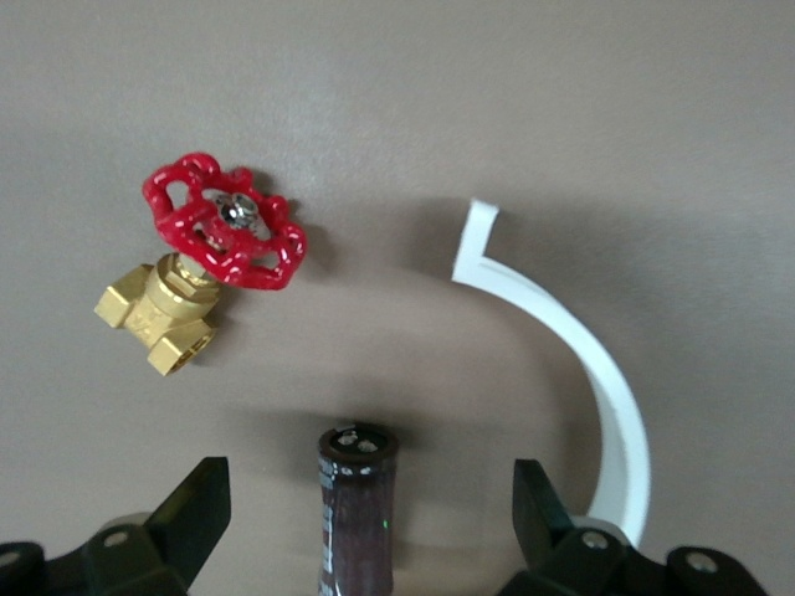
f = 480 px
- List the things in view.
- Brass valve with red handwheel, dark cylinder, curved white piece, black gripper fingers
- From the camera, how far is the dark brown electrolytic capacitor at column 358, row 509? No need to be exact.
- That's 17 cm.
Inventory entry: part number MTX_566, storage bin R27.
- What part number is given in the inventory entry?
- MTX_566
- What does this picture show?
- It shows a robot gripper's view of a few hardware parts on a plain grey surface.
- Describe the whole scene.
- A brass valve with a red handwheel, a dark cylindrical part that looks like a capacitor, and a curved white piece lie on a plain grey surface. Two black gripper fingers reach in from the bottom corners, one on each side of the dark cylinder.
